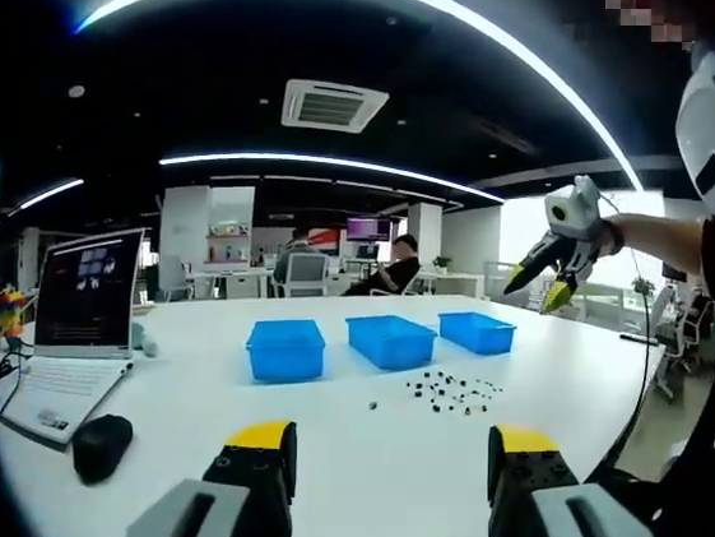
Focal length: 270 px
The distance from the camera to the surface at (x=186, y=197) exceeds that to the surface at (x=315, y=279) by 148.3 centimetres.
Seen from the camera, of the surface at (x=319, y=388) and the surface at (x=419, y=306) the further one is the surface at (x=419, y=306).
The straight-line distance between the surface at (x=498, y=353) and the surface at (x=399, y=225) is 504.3 centimetres.
A straight line from the surface at (x=186, y=197) to the surface at (x=372, y=338) would be 543.5 centimetres long.
Between the surface at (x=399, y=225) and the surface at (x=372, y=338), the one lying at greater depth is the surface at (x=399, y=225).
